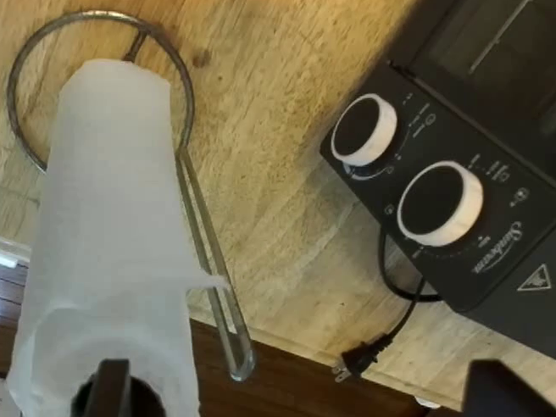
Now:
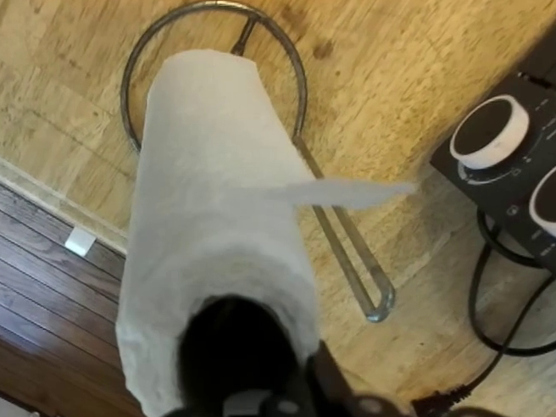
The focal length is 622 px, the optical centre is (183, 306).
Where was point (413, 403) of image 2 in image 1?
[343, 355]
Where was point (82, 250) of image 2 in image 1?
[10, 265]
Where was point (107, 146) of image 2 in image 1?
[11, 178]
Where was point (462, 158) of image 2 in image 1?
[342, 158]
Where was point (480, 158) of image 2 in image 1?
[357, 158]
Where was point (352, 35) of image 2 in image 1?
[226, 41]
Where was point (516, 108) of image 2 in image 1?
[383, 107]
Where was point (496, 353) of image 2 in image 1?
[410, 302]
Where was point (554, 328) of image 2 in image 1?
hidden
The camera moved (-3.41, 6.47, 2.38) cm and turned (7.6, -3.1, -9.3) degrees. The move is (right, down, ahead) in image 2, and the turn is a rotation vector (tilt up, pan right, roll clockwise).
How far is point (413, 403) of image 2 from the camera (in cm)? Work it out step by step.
Match in image 1: (343, 355)
Lens distortion: small
With the camera's turn undone = (343, 355) rotated by (-7.6, 3.1, 9.3) degrees = (366, 470)
Shift in y = 470 - 403 = 67 px
Pixels from centre = 470 - 306 = 164 px
Depth = (focal length × move down - pixels from centre × move ahead) / shift = (622 × 6.47 - 164 × 2.38) / 67 = (4024.34 - 390.32) / 67 = 3634.02 / 67 = 54.2 cm
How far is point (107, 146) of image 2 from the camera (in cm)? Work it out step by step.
Match in image 1: (11, 178)
Lens distortion: small
With the camera's turn undone = (11, 178) rotated by (-7.6, 3.1, 9.3) degrees = (65, 241)
Shift in y = 241 - 146 = 95 px
Pixels from centre = 241 - 306 = -65 px
Depth = (focal length × move down - pixels from centre × move ahead) / shift = (622 × 6.47 - (-65) × 2.38) / 95 = (4024.34 - (-154.7)) / 95 = 4179.04 / 95 = 44.0 cm
